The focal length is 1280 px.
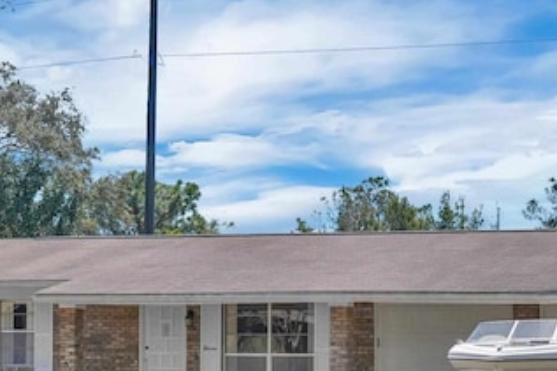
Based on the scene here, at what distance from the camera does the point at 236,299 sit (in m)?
20.2

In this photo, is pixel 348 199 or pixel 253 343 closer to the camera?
pixel 253 343

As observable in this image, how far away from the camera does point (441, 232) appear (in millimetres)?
24961

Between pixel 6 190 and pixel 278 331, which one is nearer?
pixel 278 331

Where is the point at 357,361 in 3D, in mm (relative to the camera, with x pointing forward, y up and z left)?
(20386, -2808, -1263)

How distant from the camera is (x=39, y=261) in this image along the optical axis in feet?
83.2

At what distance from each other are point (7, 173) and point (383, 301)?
87.3ft

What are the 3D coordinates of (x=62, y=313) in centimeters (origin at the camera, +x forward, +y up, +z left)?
(2176, -220, 371)

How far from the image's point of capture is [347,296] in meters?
19.4

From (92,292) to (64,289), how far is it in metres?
0.78

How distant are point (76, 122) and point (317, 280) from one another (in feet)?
88.7

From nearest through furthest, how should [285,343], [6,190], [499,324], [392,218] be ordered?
1. [499,324]
2. [285,343]
3. [6,190]
4. [392,218]

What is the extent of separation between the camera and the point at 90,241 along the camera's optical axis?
27.9m

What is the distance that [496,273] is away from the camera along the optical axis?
2015 centimetres

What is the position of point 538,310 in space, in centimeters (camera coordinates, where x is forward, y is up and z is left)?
(1972, -192, -399)

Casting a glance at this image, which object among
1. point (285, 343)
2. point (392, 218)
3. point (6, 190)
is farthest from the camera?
point (392, 218)

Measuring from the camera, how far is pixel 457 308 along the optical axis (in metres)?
20.8

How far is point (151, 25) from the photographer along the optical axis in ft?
126

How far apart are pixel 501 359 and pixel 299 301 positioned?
5011mm

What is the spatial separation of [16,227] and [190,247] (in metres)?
18.6

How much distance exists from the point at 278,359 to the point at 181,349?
180 cm

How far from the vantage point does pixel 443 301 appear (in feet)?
62.0
